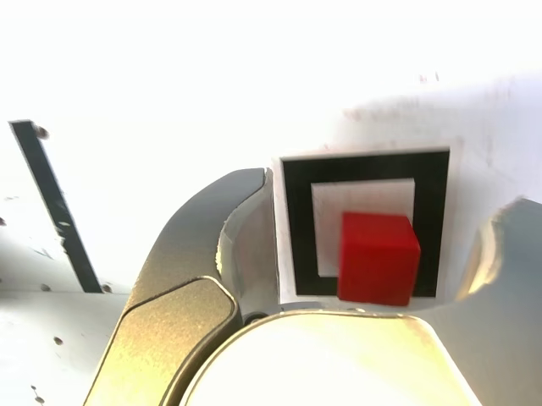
From where the picture was taken, the red cube at [378, 243] is about 178 mm away.
The real width of the red cube at [378, 243] is roughly 41 mm.
